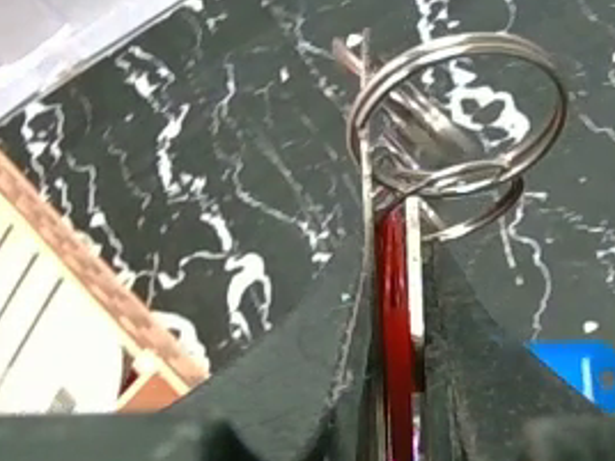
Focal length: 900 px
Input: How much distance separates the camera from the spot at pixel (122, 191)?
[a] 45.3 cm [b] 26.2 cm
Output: a
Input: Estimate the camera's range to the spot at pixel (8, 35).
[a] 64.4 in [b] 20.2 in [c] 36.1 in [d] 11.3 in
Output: b
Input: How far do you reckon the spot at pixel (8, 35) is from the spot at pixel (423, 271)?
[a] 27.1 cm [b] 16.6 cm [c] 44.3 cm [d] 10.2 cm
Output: c
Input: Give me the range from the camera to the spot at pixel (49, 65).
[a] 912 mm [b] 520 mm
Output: b
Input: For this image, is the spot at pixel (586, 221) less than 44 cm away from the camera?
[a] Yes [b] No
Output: a
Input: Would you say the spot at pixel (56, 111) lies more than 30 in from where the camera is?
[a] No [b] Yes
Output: a
